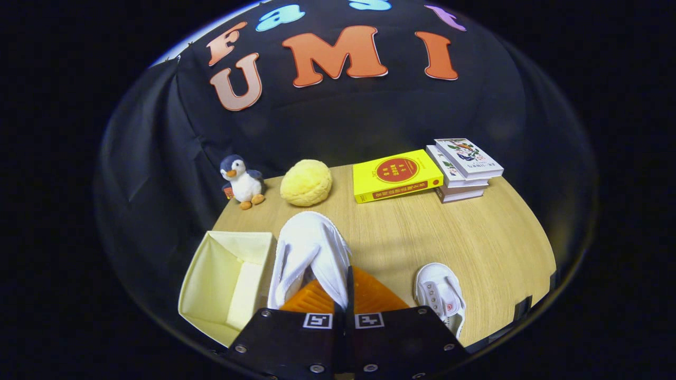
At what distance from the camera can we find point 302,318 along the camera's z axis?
0.06m

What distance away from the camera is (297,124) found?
2.050ft

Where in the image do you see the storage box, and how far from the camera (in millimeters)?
(224, 285), 278 millimeters

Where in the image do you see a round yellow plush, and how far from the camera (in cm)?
(306, 182), 45.9 cm

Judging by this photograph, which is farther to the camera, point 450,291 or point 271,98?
point 271,98

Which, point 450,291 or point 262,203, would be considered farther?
point 262,203

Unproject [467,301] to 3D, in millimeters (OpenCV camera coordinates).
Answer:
(241, 234, 210)

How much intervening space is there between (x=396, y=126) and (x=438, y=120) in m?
0.18

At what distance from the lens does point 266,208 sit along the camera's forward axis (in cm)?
53.9

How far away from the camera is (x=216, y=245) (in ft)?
0.92

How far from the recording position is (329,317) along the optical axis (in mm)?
64

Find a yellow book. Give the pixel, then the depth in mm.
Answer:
[396, 174], 467 mm

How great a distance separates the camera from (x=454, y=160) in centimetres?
42.4

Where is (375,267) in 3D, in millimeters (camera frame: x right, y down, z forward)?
(65, 168, 326)

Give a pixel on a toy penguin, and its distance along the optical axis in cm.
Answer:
[242,181], 51.9 cm

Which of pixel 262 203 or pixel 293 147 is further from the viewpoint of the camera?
pixel 293 147

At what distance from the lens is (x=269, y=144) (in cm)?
70.2

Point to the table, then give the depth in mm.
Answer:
[475, 237], 309 mm

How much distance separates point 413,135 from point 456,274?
0.58 metres

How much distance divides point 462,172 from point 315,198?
16.71 inches

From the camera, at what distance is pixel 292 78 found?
47.6 centimetres

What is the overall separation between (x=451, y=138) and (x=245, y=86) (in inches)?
33.95
